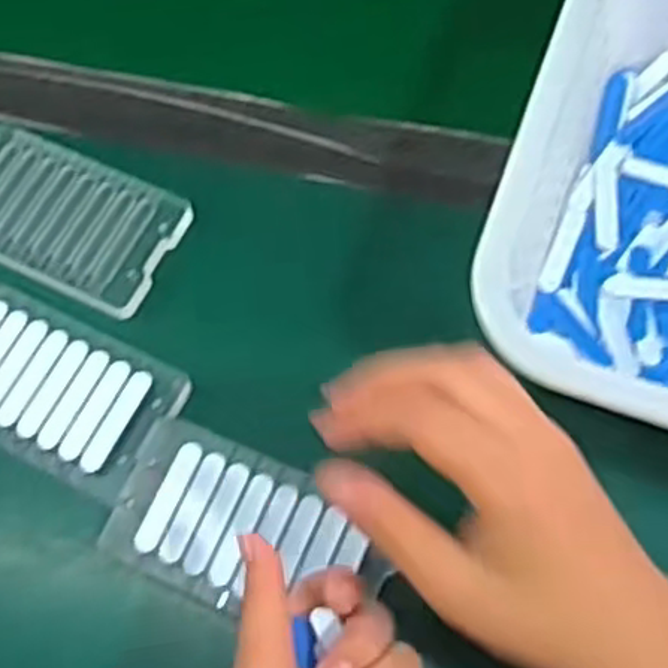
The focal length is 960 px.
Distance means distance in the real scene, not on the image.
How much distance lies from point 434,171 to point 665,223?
0.12 meters

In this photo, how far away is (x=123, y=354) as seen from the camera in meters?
0.45

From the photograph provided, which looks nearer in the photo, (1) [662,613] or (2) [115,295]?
(1) [662,613]

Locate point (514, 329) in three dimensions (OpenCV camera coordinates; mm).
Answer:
(72, -2, 385)

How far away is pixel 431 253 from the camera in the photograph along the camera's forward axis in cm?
48.6

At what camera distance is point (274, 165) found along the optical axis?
1.661 ft

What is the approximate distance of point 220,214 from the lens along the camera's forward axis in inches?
19.46

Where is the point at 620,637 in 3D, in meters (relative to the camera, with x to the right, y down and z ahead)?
(0.091, 0.096, 0.313)

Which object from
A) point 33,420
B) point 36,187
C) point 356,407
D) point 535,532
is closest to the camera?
point 535,532

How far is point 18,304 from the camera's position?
0.46m

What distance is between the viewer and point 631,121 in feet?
1.67

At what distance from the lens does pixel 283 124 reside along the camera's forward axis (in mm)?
517

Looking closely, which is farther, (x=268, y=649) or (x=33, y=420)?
(x=33, y=420)

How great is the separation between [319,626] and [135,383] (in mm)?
149

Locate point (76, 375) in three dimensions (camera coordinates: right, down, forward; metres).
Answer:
(-0.121, 0.020, 0.449)

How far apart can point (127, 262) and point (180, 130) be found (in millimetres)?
86

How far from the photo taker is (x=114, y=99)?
0.53 meters

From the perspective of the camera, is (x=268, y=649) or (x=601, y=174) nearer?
(x=268, y=649)

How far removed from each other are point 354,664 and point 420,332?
0.18m

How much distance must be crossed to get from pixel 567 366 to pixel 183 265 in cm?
20.2

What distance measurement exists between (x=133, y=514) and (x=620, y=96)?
330 millimetres

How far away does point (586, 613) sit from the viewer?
1.018 feet

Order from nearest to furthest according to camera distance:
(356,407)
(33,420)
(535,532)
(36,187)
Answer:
(535,532) → (356,407) → (33,420) → (36,187)
